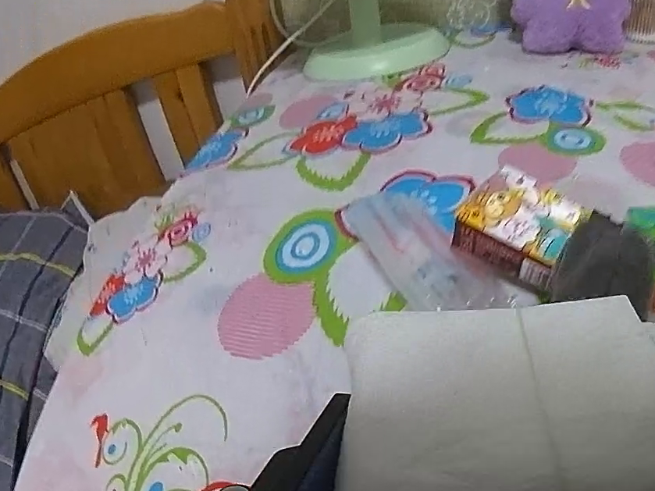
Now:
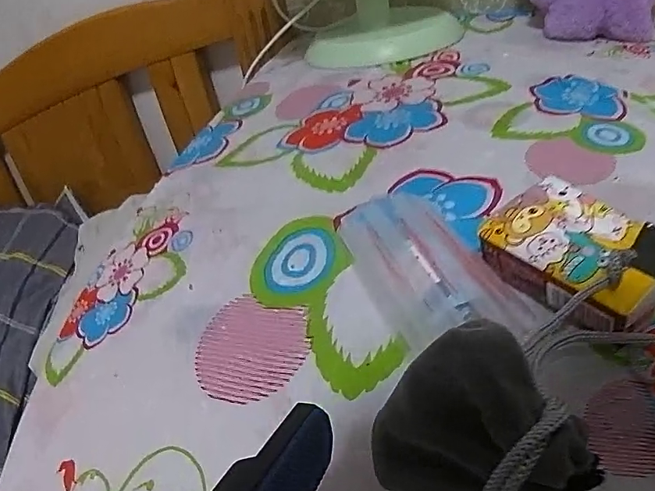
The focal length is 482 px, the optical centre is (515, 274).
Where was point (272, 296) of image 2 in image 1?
[283, 274]
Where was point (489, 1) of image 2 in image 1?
[473, 17]
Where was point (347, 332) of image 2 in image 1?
[347, 301]
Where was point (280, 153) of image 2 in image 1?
[285, 157]
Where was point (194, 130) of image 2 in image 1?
[200, 138]
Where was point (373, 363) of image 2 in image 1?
hidden
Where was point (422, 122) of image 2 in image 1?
[410, 129]
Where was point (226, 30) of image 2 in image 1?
[228, 44]
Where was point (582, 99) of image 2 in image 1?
[551, 108]
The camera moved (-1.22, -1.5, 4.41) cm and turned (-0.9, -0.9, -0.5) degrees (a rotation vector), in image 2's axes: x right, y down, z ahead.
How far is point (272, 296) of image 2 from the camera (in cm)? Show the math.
Match in image 1: (283, 274)
Lens distortion: too large to triangulate
Depth: about 20.2 cm
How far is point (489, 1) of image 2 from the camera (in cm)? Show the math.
Match in image 1: (473, 17)
Lens distortion: too large to triangulate
Depth: about 54.7 cm
